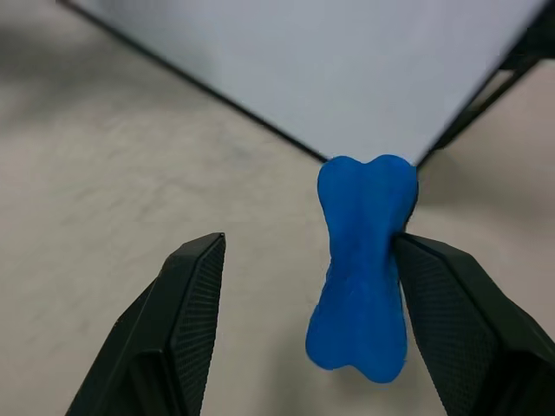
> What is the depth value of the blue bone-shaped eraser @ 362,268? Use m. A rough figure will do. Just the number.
0.10
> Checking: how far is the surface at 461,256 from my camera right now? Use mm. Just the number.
77
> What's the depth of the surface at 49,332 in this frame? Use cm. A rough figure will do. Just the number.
15
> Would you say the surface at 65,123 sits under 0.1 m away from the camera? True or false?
False.
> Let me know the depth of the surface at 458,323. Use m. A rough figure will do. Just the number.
0.07
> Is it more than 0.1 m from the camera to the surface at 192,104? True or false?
True.
